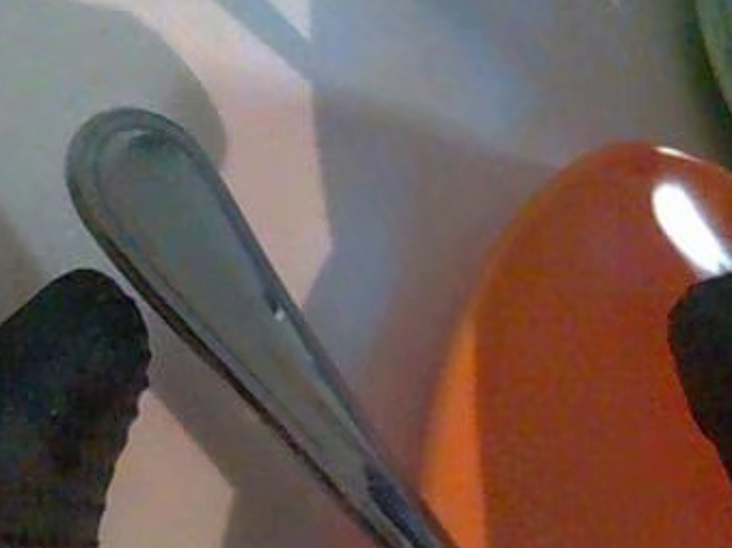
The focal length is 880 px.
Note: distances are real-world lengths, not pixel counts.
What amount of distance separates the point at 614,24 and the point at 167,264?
7.42 inches

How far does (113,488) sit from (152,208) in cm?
3.8

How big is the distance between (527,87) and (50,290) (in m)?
0.144

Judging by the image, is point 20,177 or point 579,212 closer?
point 20,177

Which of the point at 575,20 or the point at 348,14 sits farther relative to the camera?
the point at 575,20

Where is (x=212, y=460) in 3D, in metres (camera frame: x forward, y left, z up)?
(0.108, 0.019, -0.023)

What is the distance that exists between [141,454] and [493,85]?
127 millimetres

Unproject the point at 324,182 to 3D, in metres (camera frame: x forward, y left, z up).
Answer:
(0.148, 0.007, 0.015)

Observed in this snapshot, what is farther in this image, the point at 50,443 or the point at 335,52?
the point at 335,52

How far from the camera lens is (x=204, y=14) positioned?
15.0cm

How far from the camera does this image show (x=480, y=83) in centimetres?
19.5

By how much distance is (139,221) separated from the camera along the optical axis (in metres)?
0.116

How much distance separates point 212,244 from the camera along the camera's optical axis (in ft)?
0.396

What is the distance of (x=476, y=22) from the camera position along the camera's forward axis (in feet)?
0.678

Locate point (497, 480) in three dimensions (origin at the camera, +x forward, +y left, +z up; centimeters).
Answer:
(11.8, -1.7, -2.7)

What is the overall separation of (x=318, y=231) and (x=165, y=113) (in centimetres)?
3.0

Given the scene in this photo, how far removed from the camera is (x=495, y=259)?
0.142m

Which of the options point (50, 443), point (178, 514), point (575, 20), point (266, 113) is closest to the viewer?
point (50, 443)

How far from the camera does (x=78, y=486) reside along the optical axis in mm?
79

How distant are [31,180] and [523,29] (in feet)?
0.471

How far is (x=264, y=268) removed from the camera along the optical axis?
0.125 meters

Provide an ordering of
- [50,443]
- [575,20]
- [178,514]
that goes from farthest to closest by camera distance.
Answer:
[575,20] → [178,514] → [50,443]

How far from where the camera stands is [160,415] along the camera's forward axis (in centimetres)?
10.7
